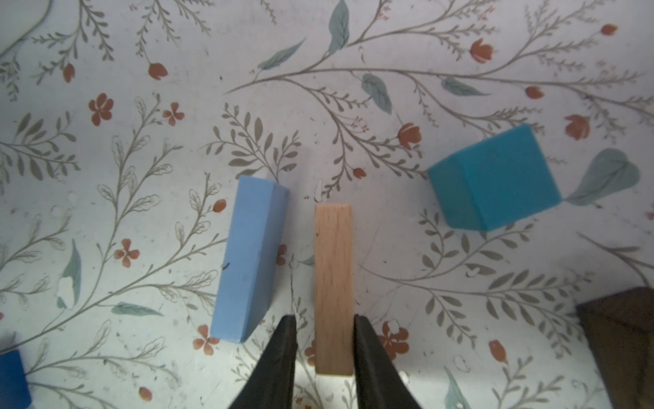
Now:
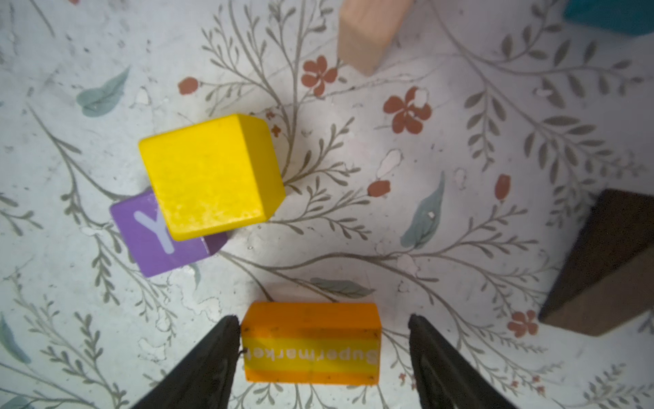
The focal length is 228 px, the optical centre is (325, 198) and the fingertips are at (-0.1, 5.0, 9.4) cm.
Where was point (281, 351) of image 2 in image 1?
out of view
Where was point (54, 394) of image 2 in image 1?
out of view
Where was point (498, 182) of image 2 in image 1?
[492, 349]
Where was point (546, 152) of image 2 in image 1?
[509, 307]
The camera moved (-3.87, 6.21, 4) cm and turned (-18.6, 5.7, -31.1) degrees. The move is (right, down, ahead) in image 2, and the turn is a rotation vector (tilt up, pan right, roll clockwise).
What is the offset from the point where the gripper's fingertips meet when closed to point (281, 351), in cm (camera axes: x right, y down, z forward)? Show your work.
Match in image 1: out of view, so can't triangulate
Depth ≈ 9.4 cm
Right of the camera ≈ -1.8 cm
Down from the camera ≈ 5.9 cm
Offset = (right, down, depth) − fingertips = (-1.8, 5.9, 9.4) − (-0.1, 5.0, 9.4) = (-1.7, 0.9, 0.0) cm
Between the fingers? yes
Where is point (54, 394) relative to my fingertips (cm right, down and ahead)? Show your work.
Match in image 1: out of view, so can't triangulate
Depth ≈ 12.2 cm
Right of the camera ≈ -14.5 cm
Down from the camera ≈ 9.8 cm
Offset = (right, down, depth) − fingertips = (-14.5, 9.8, 12.2) − (-0.1, 5.0, 9.4) = (-14.4, 4.8, 2.8) cm
Between the fingers? no
